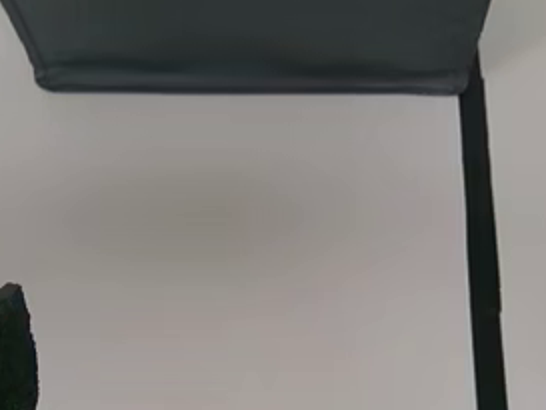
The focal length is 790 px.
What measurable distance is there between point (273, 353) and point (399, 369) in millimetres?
74

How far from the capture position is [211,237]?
500 mm

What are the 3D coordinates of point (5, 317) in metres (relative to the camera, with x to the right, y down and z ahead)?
(-0.036, 0.015, 0.110)

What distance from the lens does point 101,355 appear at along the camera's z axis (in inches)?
18.31

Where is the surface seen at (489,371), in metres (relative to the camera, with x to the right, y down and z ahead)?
(0.127, 0.098, 0.449)

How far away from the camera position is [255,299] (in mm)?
478

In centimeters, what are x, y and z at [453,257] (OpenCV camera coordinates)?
(11.3, 3.3, 48.5)

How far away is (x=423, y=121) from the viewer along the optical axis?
53.6 centimetres

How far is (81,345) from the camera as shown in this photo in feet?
1.536

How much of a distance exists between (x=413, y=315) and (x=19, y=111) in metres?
0.297

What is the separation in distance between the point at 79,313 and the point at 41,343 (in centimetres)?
2.7

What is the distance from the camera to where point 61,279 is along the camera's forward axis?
49.0 centimetres

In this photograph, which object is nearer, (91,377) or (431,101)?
(91,377)

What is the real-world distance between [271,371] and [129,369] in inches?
3.22

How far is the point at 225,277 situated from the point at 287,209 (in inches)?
2.37

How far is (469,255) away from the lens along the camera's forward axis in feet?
1.593

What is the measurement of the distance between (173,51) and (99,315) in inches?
6.85

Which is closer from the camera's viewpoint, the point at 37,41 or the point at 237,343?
the point at 237,343

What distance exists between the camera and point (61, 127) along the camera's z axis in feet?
1.788

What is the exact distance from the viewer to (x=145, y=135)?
539 mm
